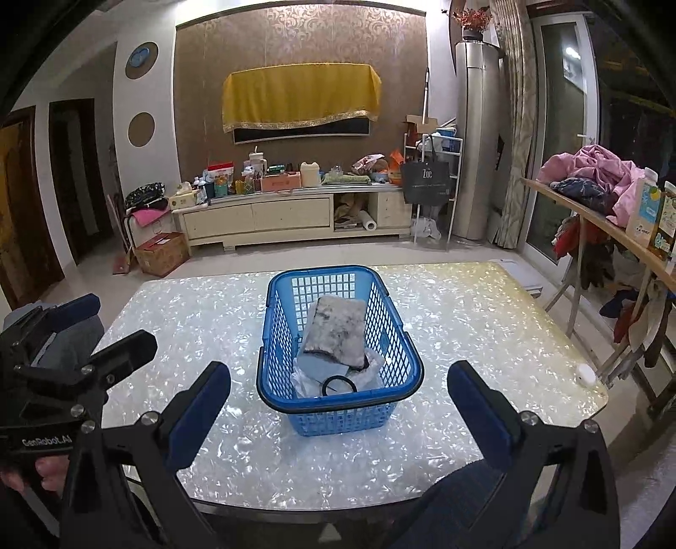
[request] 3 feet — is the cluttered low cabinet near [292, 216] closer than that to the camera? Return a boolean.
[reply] false
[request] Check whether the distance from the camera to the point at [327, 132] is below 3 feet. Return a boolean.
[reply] false
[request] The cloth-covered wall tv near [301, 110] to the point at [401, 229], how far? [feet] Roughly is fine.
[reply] 4 feet
